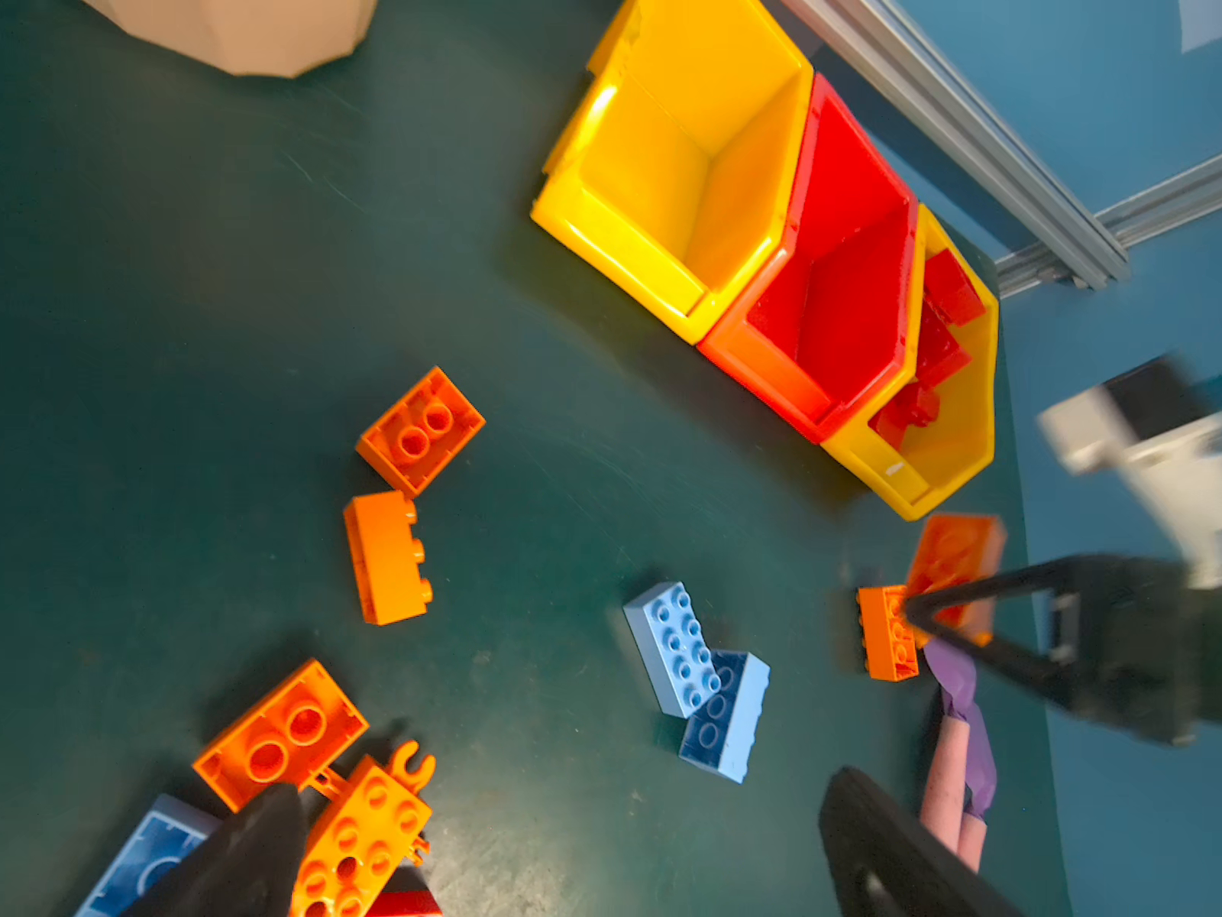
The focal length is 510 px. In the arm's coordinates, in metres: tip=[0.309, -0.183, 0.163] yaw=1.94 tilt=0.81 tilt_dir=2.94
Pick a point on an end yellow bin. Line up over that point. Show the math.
End yellow bin: at (946, 475)
Where the gripper would land: (374, 694)
Gap right in the image ≈ 0.390 m
Gap up in the image ≈ 0.125 m
Image right, in the arm's axes = (cos(yaw), sin(yaw)) = (cos(1.94), sin(1.94)) = (-0.361, 0.933)
Image up, in the arm's axes = (-sin(yaw), cos(yaw)) = (-0.933, -0.361)
Move = gap right × image right + gap up × image up = 0.390 × (-0.361, 0.933) + 0.125 × (-0.933, -0.361) = (-0.257, 0.319) m
Goal = tip + move = (0.309, -0.183) + (-0.257, 0.319) = (0.052, 0.136) m
Distance to move = √((-0.257)² + 0.319²) = 0.410 m
Lined up before the move (within 0.02 m)? 0.410 ≥ 0.02, so no
